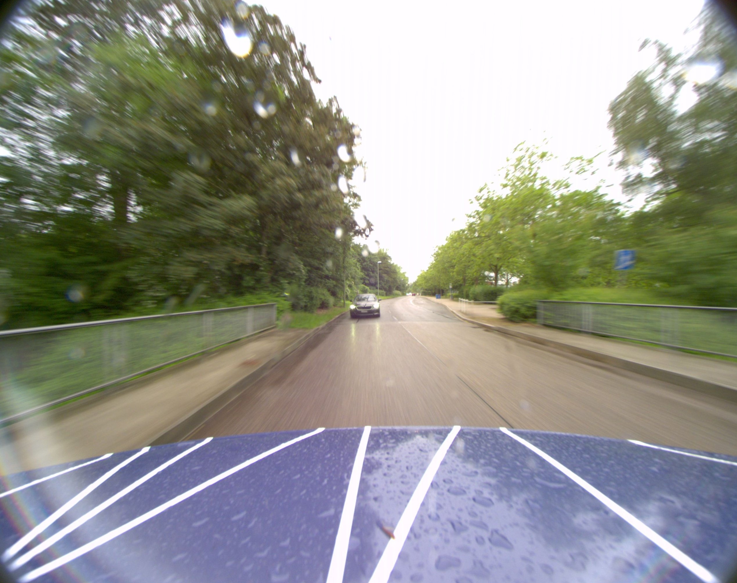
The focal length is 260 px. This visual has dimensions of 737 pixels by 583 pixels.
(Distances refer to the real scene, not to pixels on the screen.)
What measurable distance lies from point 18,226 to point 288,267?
11993 mm

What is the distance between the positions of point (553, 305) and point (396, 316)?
37.7 ft

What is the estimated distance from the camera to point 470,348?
8.58 meters

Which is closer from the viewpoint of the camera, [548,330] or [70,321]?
[548,330]

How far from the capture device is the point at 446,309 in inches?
1176

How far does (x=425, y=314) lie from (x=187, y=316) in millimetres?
17612

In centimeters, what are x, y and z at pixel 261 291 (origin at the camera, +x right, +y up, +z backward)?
(-485, -2, -1186)

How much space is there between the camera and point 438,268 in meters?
47.0

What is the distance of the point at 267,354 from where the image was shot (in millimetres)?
6486

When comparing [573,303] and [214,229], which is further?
[573,303]

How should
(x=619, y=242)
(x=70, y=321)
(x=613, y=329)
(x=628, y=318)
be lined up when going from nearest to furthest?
(x=628, y=318) → (x=613, y=329) → (x=70, y=321) → (x=619, y=242)

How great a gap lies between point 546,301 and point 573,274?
5.00 ft

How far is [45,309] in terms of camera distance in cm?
1030

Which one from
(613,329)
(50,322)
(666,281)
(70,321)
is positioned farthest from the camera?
(70,321)

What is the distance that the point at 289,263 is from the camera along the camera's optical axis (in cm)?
1028

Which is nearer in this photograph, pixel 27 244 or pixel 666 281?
pixel 666 281

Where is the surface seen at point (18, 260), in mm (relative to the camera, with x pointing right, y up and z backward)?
(-13317, 1160, -10030)

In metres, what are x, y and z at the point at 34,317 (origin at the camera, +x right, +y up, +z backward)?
(-13.00, -1.02, -10.22)

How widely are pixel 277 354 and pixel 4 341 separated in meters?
11.5

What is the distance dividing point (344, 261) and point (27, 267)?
750 inches

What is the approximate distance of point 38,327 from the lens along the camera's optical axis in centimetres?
1003

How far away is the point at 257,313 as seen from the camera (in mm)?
8450

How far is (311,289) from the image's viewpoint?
18.0 meters
